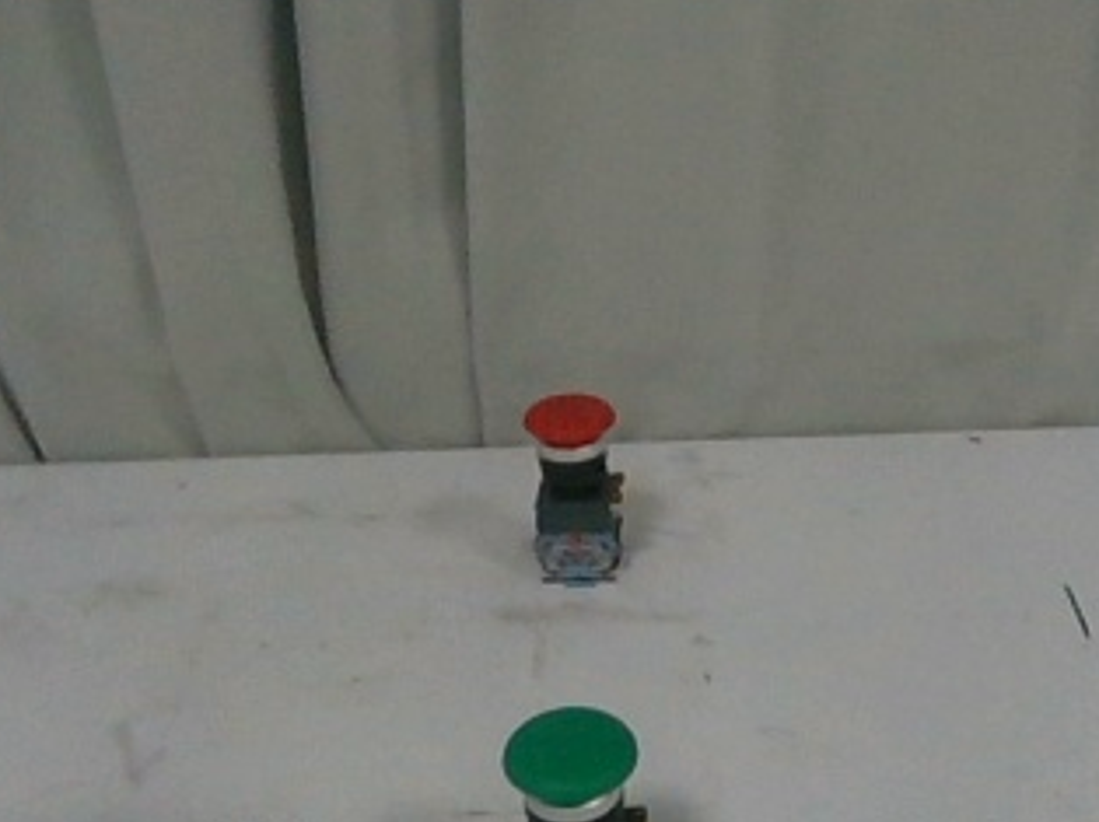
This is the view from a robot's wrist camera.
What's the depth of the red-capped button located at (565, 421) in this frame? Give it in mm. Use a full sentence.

The distance from the camera to the red-capped button located at (565, 421) is 585 mm.

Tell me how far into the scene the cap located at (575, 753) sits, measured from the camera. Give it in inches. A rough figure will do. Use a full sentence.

The cap located at (575, 753) has a depth from the camera of 16 in.

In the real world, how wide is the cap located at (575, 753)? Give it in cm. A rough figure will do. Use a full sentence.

The breadth of the cap located at (575, 753) is about 4 cm.

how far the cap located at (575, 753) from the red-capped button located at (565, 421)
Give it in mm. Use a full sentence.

The estimated distance from the red-capped button located at (565, 421) to the cap located at (575, 753) is 212 mm.

